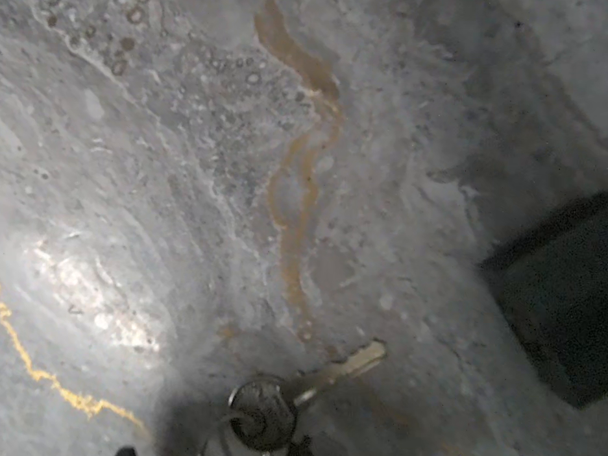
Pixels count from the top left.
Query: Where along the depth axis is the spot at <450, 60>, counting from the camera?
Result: 10.5cm, roughly.
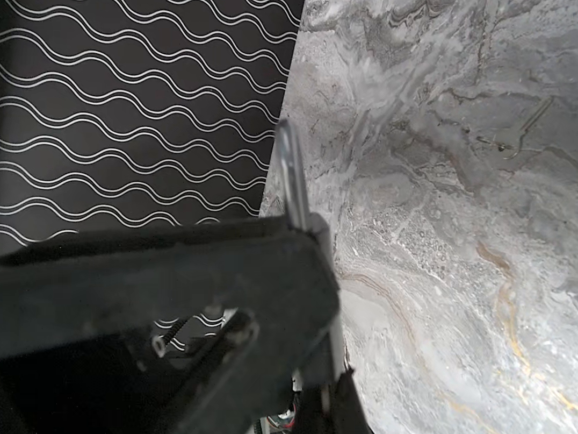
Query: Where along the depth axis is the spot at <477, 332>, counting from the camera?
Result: 22.2cm, roughly.
